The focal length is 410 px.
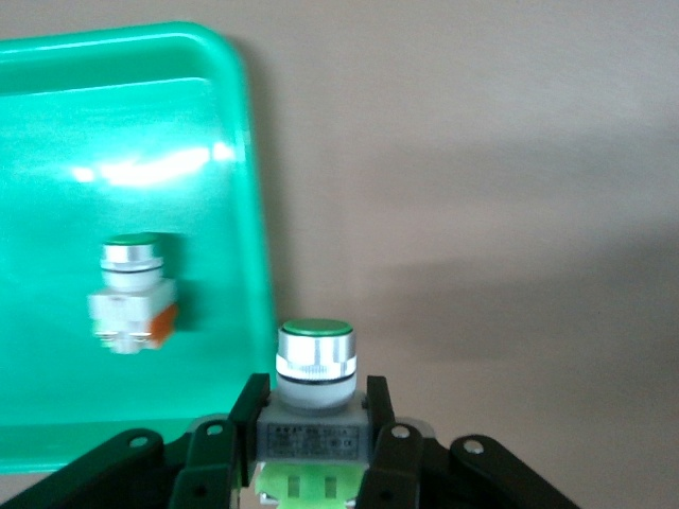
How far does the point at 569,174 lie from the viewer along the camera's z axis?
0.23 m

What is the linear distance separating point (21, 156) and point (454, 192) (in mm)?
254

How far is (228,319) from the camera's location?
0.845 feet

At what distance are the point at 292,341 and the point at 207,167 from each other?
14.3 cm

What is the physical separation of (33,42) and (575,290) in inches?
12.73

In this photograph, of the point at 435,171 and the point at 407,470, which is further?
the point at 435,171

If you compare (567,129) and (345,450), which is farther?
(567,129)

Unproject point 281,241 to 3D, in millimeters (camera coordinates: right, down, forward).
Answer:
(-37, -11, 246)

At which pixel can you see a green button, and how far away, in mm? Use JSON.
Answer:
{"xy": [315, 371], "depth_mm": 133}

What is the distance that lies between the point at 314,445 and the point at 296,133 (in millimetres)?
166

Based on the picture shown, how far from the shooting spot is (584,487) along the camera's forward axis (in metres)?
0.28

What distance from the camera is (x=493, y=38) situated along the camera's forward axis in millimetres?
217

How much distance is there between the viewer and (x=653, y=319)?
0.25m

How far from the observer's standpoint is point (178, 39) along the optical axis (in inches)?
7.81

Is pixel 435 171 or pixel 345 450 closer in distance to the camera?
pixel 345 450

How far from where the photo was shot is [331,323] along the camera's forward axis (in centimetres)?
15.0

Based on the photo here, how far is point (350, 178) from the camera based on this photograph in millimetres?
237

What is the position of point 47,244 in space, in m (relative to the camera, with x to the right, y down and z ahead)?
(-0.182, -0.009, 0.251)
